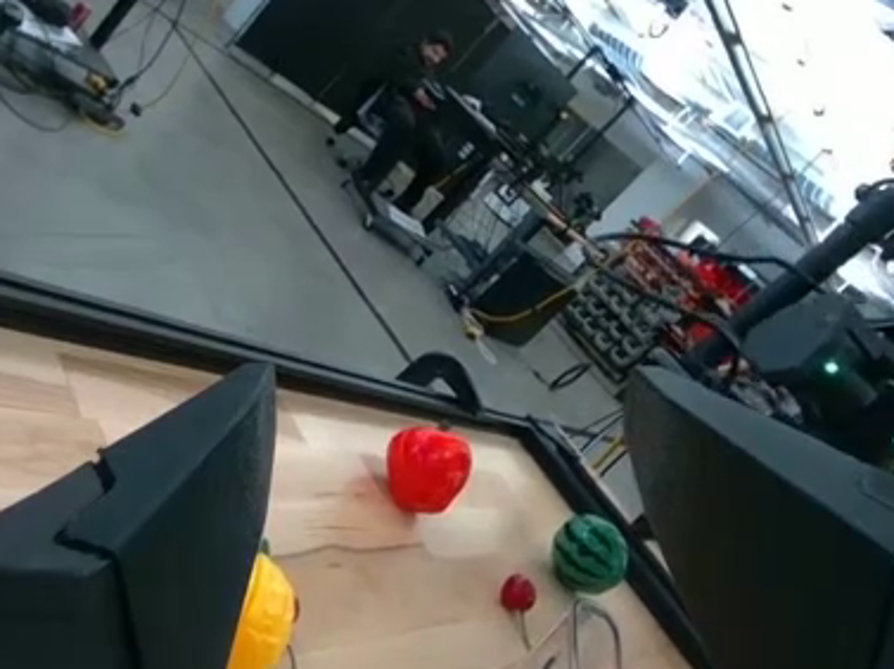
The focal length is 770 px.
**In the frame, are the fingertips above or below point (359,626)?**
above

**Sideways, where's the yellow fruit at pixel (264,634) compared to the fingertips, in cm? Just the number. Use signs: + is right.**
-5.4

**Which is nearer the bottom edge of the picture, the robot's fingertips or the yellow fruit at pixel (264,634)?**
the yellow fruit at pixel (264,634)

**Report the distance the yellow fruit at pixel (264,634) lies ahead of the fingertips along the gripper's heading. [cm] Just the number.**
12.1

